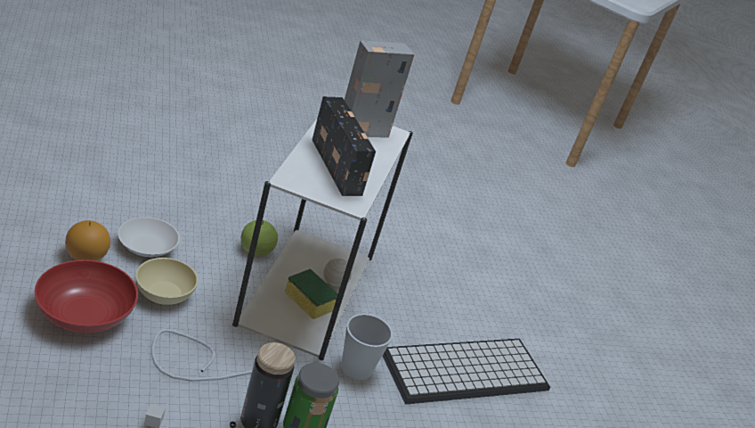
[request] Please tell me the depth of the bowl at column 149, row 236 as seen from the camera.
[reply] 1.75 metres.
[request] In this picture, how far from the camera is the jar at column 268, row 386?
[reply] 1.37 metres.
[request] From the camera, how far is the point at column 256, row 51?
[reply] 2.54 metres.
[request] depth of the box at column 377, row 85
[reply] 1.59 metres.
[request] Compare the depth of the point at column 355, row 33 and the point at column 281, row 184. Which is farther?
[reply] The point at column 355, row 33.
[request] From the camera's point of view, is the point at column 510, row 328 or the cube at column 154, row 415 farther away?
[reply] The point at column 510, row 328.
